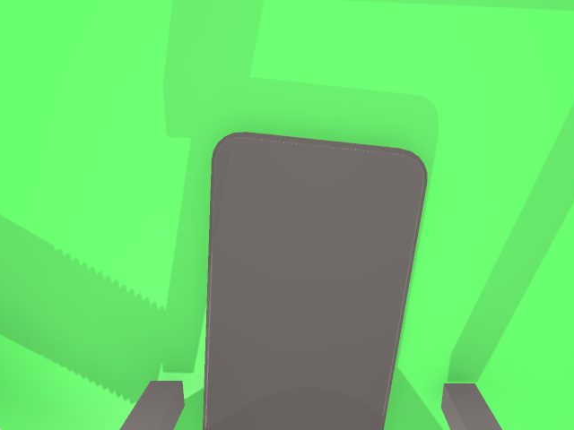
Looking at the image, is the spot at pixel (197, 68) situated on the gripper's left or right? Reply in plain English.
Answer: Left, I think.
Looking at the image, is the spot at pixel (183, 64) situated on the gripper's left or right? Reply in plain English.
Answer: Left, I think.
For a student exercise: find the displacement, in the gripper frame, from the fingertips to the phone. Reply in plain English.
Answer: About 0.002 m left, 0.052 m up and 0.003 m back.
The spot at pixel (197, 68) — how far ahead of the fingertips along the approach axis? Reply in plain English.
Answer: 0.006 m in the pointing direction.
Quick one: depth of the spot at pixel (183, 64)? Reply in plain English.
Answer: Somewhere near 0.126 m.
